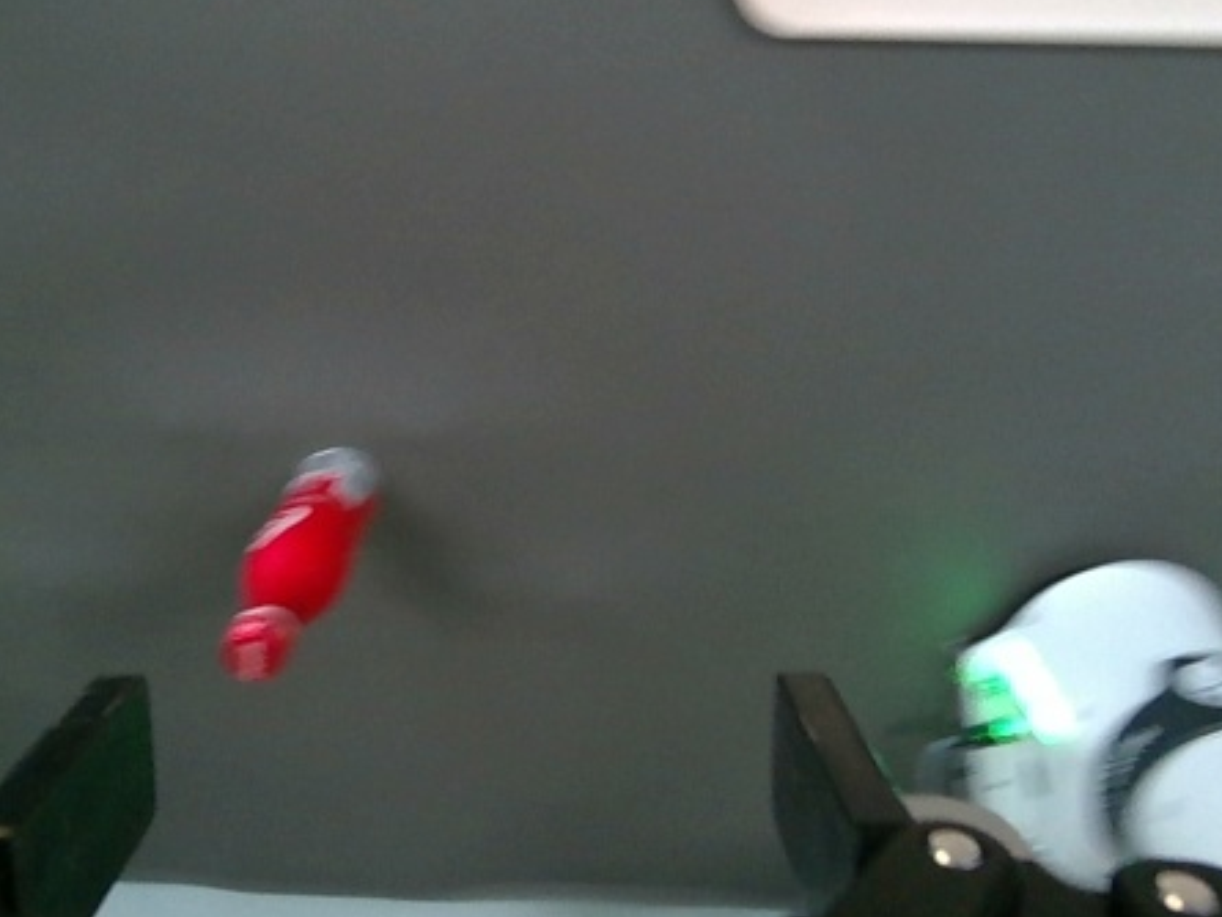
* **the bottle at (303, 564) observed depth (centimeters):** 54.3
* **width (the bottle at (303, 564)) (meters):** 0.053
